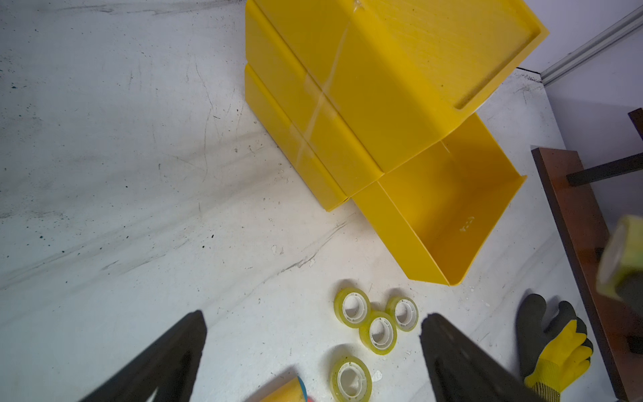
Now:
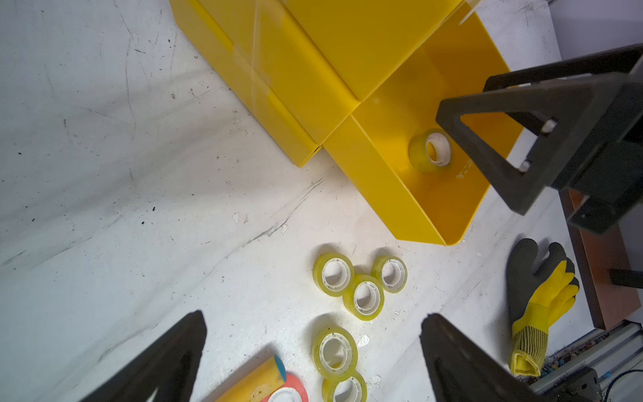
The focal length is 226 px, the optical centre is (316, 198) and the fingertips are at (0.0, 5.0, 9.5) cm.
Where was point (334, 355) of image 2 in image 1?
[349, 386]
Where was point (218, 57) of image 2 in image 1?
[275, 126]
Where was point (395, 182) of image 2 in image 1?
[409, 232]
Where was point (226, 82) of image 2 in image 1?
[276, 142]
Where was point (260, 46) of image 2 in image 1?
[313, 128]
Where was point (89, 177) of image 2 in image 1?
[170, 208]
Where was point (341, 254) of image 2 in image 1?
[359, 289]
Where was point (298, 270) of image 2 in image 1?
[322, 300]
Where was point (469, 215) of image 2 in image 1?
[469, 260]
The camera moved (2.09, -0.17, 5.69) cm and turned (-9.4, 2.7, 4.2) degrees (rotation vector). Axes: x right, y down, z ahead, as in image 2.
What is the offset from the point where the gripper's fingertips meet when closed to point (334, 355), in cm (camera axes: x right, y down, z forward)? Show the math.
In image 1: (349, 386)
Lens distortion: small
Without the rotation = (349, 386) rotated by (9.4, -2.7, -4.2) degrees = (346, 327)
Disparity in y = 327 - 355 = -28 px
Pixels from centre = 327 - 198 = 129 px
Depth = (focal length * move down - pixels from centre * move ahead) / disparity = (226 * (-0.17) - 129 * 5.69) / (-28) = (-38.42 - 734.01) / (-28) = -772.43 / (-28) = 27.6 cm
Right of the camera: about 2.2 cm
Down from the camera: about 18.0 cm
From the fingertips = (right, down, depth) - fingertips = (2.2, 18.0, 27.6) - (0.0, 5.0, 9.5) = (2.2, 13.0, 18.1) cm
Between the fingers? no
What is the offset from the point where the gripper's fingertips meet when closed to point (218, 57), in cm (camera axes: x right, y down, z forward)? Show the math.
In image 1: (275, 126)
Lens distortion: small
Without the rotation = (275, 126) rotated by (9.4, -2.7, -4.2) degrees = (254, 85)
Disparity in x = 254 - 218 = 36 px
Pixels from centre = 254 - 316 = -62 px
Depth = (focal length * move right - pixels from centre * move ahead) / disparity = (226 * 2.09 - (-62) * 5.69) / 36 = (472.34 - (-352.78)) / 36 = 825.12 / 36 = 22.9 cm
Right of the camera: about -9.9 cm
Down from the camera: about -13.4 cm
From the fingertips = (right, down, depth) - fingertips = (-9.9, -13.4, 22.9) - (0.0, 5.0, 9.5) = (-9.9, -18.4, 13.4) cm
Between the fingers? no
